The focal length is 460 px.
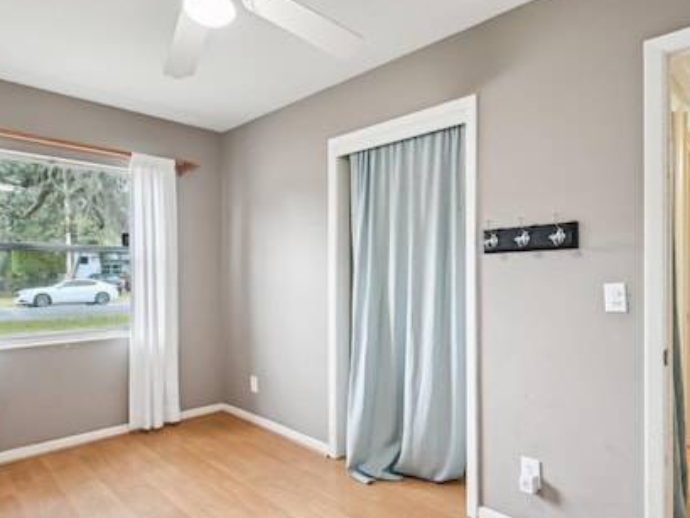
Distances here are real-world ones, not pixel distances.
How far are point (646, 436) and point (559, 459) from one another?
1.28ft

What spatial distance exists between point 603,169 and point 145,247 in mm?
3064

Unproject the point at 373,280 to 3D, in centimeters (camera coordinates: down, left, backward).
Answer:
(15, -18, -304)

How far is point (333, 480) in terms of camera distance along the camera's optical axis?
2.78 metres

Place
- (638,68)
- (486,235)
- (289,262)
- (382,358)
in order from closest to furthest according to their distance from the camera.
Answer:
(638,68) → (486,235) → (382,358) → (289,262)

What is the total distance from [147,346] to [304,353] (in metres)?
1.25

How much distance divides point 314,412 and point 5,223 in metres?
2.56

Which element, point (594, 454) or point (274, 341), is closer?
point (594, 454)

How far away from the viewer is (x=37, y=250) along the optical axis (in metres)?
3.15

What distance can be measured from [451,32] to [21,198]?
3.01 m

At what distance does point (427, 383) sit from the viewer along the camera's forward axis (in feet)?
9.10

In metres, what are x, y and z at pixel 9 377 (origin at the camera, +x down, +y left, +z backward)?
(0.81, 2.29, -2.90)

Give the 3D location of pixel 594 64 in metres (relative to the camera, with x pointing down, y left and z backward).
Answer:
(-0.82, -1.06, -2.11)

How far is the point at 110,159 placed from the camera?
346cm

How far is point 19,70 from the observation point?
110 inches

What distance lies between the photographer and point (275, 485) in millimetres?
2681

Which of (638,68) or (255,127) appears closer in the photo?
(638,68)

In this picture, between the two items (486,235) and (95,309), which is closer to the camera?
(486,235)

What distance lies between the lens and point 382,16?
94.2 inches

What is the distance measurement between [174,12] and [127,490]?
263cm

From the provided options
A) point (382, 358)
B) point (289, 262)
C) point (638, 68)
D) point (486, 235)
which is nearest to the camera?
point (638, 68)

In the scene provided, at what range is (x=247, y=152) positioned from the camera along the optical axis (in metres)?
3.93

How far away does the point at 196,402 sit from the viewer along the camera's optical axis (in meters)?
3.92
